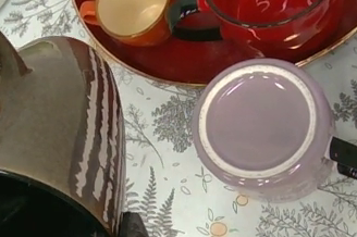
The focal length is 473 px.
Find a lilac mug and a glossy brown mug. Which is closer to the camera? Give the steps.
Lilac mug: pixel (259, 124), depth: about 28.6 cm
Glossy brown mug: pixel (26, 128), depth: about 12.4 cm
Depths: 12.4 < 28.6
Closer: glossy brown mug
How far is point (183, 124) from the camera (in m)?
0.397
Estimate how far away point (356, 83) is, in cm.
34.2
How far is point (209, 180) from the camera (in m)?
0.381
